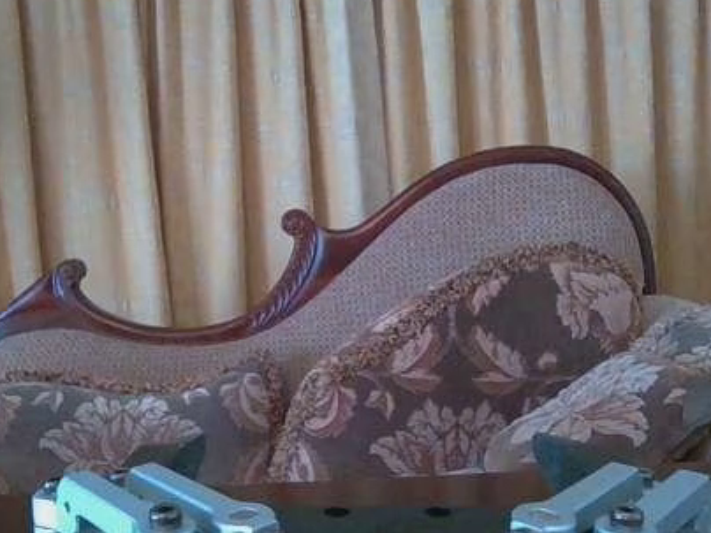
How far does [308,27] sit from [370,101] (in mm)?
289

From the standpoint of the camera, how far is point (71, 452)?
1354mm

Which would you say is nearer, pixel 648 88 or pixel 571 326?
pixel 571 326

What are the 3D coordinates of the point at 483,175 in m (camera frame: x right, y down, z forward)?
(0.292, -0.209, 1.598)

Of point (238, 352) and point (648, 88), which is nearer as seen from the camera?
point (238, 352)

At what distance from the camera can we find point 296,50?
2090 millimetres

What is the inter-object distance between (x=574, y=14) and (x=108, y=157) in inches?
59.03

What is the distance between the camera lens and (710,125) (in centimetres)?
214.6

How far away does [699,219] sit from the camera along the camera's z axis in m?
2.165

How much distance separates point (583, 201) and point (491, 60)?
75.8 cm

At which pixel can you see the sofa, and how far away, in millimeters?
(451,372), 1334 millimeters

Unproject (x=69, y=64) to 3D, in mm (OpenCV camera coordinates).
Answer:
(-890, -630, 2130)

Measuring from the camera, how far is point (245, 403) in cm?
142.3

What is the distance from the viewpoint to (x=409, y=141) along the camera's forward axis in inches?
84.78

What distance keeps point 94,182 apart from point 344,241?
3.223 ft

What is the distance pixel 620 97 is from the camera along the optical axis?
2.116 meters

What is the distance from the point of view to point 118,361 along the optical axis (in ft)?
5.160

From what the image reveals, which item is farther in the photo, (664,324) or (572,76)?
(572,76)
